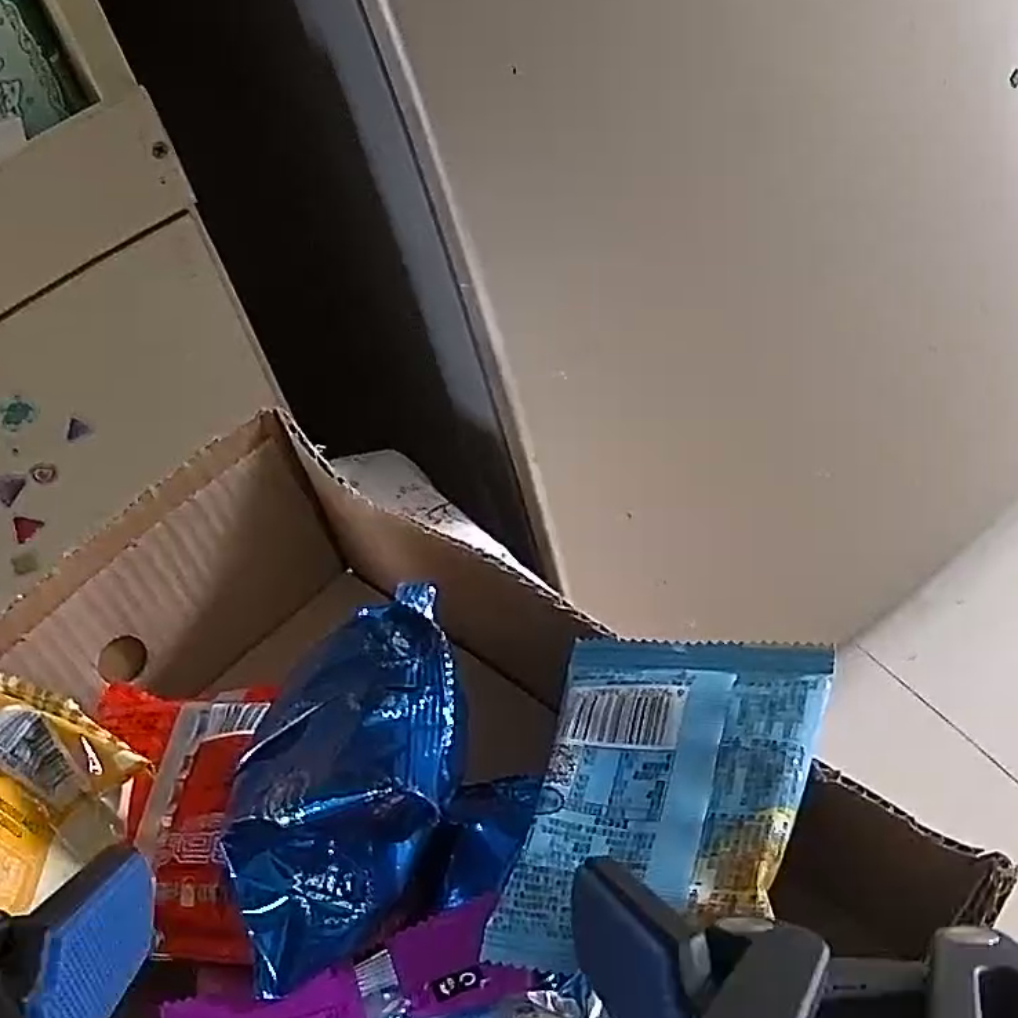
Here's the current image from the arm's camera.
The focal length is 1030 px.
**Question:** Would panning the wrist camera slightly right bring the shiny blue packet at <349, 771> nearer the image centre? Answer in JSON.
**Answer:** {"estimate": "no"}

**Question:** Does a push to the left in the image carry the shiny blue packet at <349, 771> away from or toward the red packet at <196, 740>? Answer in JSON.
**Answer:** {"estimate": "toward"}

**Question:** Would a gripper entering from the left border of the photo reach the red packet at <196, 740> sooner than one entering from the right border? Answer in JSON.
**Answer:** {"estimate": "yes"}

